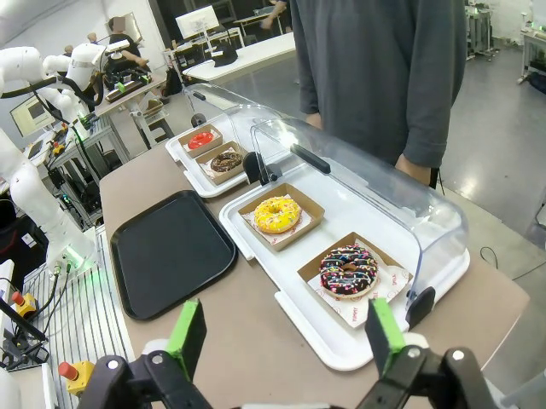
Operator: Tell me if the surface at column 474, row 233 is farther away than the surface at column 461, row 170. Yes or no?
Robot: No
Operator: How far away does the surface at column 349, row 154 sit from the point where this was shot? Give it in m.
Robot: Approx. 0.45 m
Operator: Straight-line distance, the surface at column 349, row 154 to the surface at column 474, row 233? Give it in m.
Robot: Approx. 1.36 m
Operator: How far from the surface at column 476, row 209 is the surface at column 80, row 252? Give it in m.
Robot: Approx. 1.91 m
